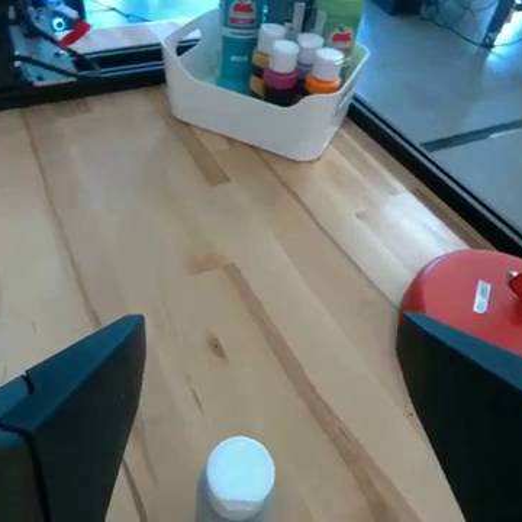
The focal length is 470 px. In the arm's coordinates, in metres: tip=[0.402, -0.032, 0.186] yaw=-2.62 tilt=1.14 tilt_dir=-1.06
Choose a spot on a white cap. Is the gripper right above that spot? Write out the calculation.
White cap: at (241, 474)
Going straight down, the gripper lands at: (260, 486)
Error right in the image ≈ -0.007 m
Error up in the image ≈ 0.004 m
Image right, in the arm's axes = (cos(yaw), sin(yaw)) = (cos(-2.62), sin(-2.62)) = (-0.867, -0.498)
Image up, in the arm's axes = (-sin(yaw), cos(yaw)) = (0.498, -0.867)
Move = error right × image right + error up × image up = -0.007 × (-0.867, -0.498) + 0.004 × (0.498, -0.867) = (0.008, 0.000) m
New position = tip + move = (0.402, -0.032) + (0.008, 0.000) = (0.410, -0.032) m
Length of the move = √(0.008² + 0.000²) = 0.008 m
Lined up (within 0.02 m)? 0.008 < 0.02, so yes
